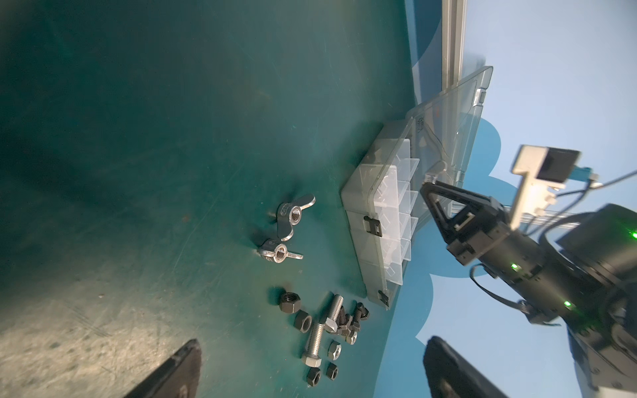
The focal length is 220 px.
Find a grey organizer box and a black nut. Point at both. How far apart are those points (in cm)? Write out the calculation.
Grey organizer box: pixel (403, 165), depth: about 34.9 cm
Black nut: pixel (288, 300), depth: about 23.0 cm
Offset in the image plane: about 22.6 cm
Depth offset = 34.9 - 23.0 = 11.9 cm
Distance = sqrt(offset in the image plane^2 + depth offset^2) = sqrt(22.6^2 + 11.9^2) = 25.5 cm
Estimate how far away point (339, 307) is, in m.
0.326
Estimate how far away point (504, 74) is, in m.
0.432
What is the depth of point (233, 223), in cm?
17.3
